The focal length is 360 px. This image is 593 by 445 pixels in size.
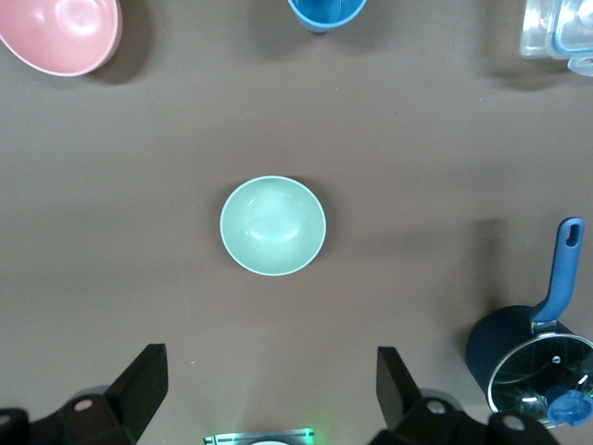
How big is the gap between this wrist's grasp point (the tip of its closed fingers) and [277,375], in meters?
0.477

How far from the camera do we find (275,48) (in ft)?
1.446

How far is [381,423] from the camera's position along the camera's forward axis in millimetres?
639

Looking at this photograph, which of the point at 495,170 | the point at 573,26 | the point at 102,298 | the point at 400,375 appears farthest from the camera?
the point at 102,298

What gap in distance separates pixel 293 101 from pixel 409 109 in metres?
0.152

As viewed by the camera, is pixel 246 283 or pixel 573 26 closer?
pixel 573 26

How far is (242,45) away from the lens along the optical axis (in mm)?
439

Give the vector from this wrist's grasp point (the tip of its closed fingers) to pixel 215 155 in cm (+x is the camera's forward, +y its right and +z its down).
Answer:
(31.7, -10.1, -15.2)

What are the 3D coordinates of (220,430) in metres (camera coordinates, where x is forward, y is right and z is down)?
(0.635, -0.141, 0.369)

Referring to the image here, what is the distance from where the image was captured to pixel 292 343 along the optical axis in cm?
57.9

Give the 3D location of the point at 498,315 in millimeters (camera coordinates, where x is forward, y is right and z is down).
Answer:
(557, 312, 143)

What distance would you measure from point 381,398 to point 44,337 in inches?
24.37

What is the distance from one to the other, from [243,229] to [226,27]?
25.5 cm

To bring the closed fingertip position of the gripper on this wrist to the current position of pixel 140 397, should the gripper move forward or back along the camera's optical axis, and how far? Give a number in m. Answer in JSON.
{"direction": "back", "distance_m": 0.039}

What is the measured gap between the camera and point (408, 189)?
0.501 meters

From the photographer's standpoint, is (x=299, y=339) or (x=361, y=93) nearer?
(x=361, y=93)

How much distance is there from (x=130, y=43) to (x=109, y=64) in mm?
37

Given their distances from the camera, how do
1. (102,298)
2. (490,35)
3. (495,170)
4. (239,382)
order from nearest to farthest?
(490,35) < (495,170) < (102,298) < (239,382)

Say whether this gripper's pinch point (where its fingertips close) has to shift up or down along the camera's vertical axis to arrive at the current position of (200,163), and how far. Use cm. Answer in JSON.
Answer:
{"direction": "up", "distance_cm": 14.1}

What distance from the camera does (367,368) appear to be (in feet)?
1.961

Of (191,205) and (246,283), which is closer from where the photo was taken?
(191,205)

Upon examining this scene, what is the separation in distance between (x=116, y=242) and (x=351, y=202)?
34.3 cm

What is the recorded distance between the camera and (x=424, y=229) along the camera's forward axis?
1.711 feet

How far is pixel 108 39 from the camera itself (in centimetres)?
41.7

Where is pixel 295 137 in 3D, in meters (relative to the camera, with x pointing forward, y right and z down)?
(0.476, -0.005, -0.115)

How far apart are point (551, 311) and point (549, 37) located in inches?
13.14

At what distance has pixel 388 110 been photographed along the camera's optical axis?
467mm
